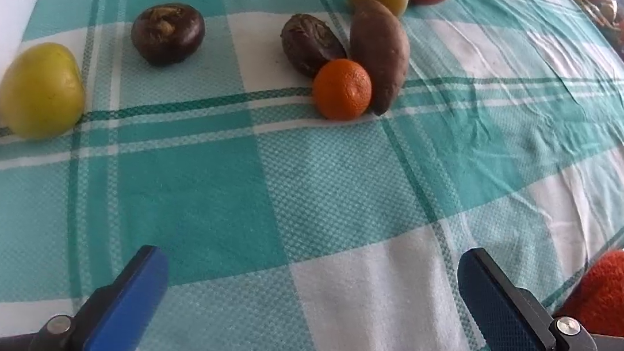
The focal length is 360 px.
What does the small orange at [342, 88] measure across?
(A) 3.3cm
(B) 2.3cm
(A)
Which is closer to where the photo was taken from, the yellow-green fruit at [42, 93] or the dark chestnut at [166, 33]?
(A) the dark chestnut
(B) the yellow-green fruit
(B)
